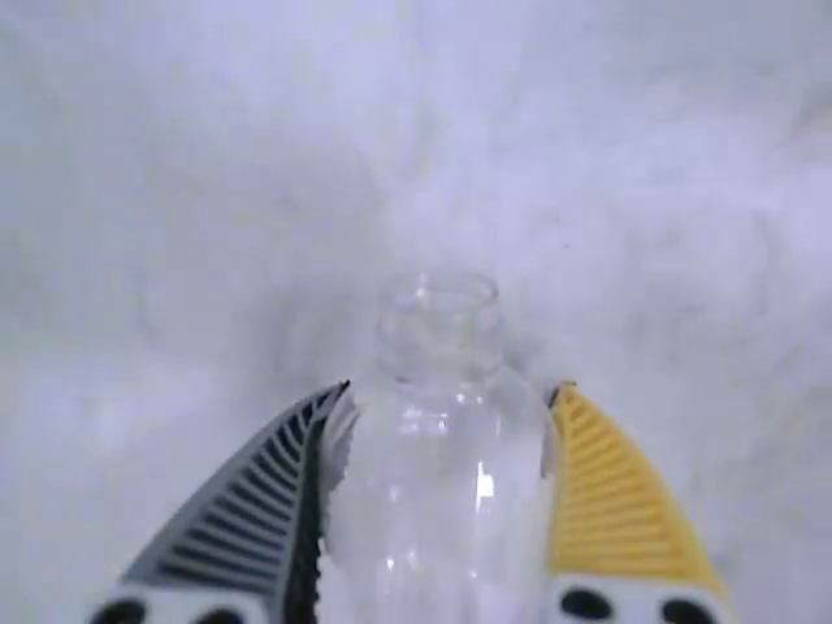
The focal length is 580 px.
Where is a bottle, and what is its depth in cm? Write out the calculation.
Pixel: (440, 445)
Endpoints: (323, 447), (555, 447)
Size in pixels = 555 - 323 = 232 px
True size: about 4.4 cm
Depth = focal length * true size / size in pixels = 580 * 4.4 / 232 = 11.0 cm
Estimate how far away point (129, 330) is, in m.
0.140
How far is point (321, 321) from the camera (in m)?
0.141
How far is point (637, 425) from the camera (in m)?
0.148
